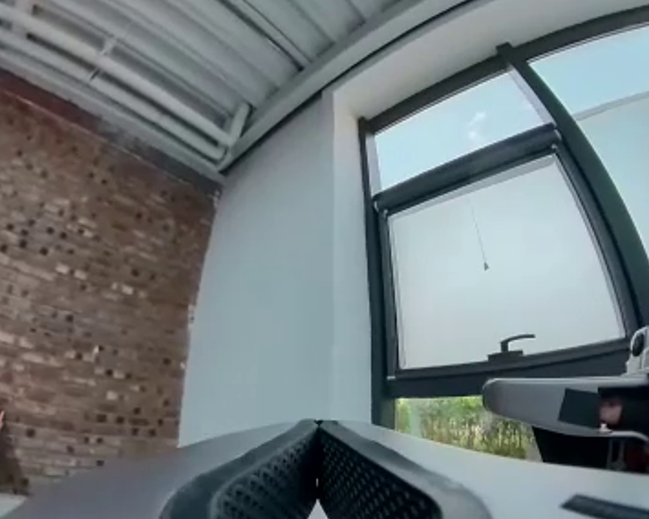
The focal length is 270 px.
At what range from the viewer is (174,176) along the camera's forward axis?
1.794 m

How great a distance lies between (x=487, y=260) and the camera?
933 mm

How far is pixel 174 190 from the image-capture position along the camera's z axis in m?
1.761

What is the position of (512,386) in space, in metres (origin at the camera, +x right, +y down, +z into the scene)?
(0.115, 0.075, 0.138)

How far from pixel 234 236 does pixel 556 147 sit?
1647 millimetres

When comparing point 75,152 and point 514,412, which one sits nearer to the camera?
point 514,412

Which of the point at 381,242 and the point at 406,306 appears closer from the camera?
the point at 406,306

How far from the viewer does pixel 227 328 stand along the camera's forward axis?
1.305 metres

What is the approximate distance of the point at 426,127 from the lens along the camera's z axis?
55.10 inches

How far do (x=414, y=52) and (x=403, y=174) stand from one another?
2.250 feet

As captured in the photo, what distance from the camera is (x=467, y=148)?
1181 millimetres

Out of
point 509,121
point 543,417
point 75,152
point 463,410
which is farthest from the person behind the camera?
point 75,152

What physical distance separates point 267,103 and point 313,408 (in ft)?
6.274

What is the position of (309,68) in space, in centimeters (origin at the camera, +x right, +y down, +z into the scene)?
(-9.0, -122.2, 158.6)

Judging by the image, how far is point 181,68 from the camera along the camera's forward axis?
1559 mm

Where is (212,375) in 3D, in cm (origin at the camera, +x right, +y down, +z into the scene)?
(-55.9, 57.6, 124.7)

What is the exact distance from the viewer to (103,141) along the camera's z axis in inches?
55.83

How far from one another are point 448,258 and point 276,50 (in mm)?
1614

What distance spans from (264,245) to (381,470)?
1.324 m

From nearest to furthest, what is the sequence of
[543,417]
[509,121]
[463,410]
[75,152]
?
[543,417] < [463,410] < [509,121] < [75,152]

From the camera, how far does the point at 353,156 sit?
141.6 centimetres

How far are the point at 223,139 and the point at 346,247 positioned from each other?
3.949 ft
